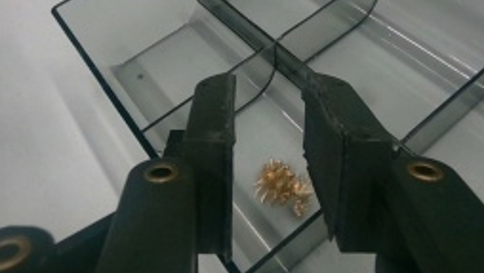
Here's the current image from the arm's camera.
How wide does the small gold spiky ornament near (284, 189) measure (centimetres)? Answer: It's about 1.2 cm across.
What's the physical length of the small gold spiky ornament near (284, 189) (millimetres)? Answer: I'd put the small gold spiky ornament near (284, 189) at 20 mm.
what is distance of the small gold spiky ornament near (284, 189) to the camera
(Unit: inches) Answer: That's 5.6 in.
